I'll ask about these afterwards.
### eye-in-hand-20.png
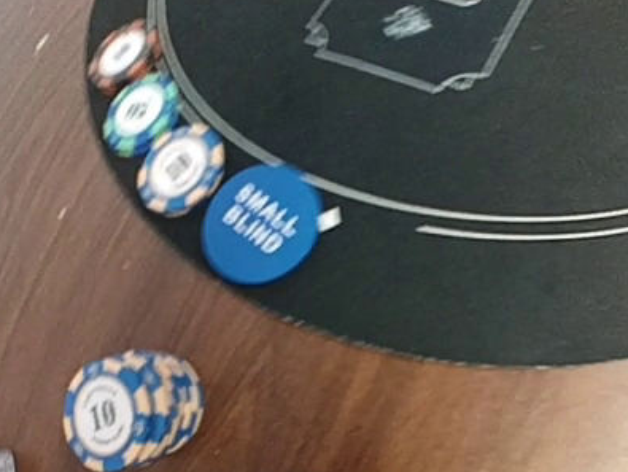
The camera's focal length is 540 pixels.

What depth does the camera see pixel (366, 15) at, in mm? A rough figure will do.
233 mm

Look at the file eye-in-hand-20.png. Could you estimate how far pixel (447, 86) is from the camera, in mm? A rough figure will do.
208 mm

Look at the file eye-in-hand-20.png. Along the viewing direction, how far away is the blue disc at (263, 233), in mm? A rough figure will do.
205 mm

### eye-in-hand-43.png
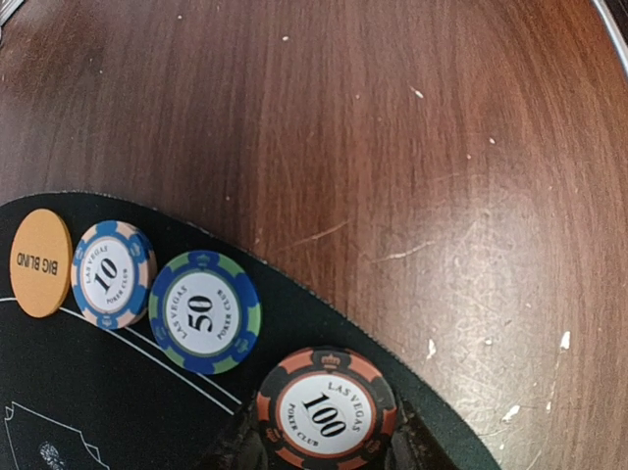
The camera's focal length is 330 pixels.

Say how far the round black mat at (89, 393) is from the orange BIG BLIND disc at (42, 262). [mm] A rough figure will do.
60 mm

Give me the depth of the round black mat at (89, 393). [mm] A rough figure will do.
105 mm

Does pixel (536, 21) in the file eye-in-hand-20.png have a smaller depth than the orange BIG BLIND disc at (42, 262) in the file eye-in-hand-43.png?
no

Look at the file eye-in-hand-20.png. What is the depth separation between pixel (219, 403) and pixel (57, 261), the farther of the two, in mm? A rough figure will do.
48 mm

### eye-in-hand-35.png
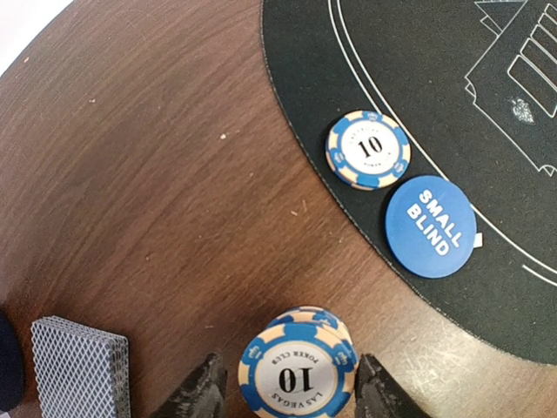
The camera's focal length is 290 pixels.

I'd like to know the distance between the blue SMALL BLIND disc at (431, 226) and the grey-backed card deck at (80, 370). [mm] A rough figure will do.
190 mm

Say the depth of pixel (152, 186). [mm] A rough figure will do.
146 mm

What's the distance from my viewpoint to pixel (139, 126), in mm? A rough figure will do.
155 mm

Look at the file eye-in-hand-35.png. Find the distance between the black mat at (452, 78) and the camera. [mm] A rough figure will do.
145 mm

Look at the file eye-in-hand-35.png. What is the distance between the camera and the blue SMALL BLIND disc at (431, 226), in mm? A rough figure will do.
126 mm

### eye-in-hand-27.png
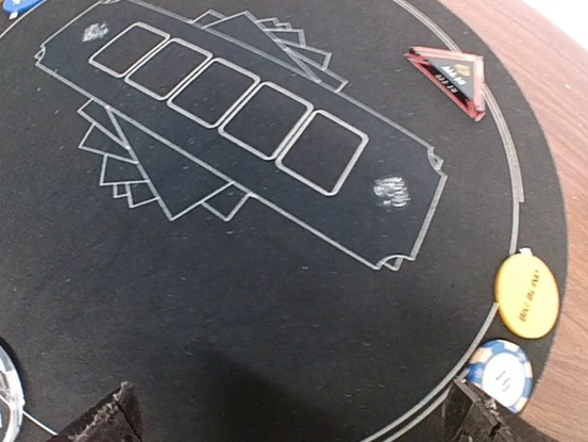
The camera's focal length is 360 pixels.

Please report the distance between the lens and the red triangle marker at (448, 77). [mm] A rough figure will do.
222 mm

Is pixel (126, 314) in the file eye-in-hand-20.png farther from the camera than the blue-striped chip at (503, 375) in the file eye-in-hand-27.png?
yes

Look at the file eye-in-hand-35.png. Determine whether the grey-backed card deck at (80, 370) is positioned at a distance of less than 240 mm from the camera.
yes

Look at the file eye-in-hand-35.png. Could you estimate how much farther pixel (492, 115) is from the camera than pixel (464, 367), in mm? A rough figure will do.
23 mm

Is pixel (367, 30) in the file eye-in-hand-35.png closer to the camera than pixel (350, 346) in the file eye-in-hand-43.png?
no

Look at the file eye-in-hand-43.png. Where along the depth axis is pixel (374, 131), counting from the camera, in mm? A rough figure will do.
109 mm

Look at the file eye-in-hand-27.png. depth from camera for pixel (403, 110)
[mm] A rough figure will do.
210 mm

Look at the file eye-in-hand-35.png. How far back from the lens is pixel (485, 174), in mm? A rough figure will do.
132 mm

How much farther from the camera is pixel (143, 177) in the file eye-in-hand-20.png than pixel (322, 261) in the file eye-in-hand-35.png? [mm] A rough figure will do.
96 mm

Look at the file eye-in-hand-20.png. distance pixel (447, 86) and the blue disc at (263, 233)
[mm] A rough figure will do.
94 mm

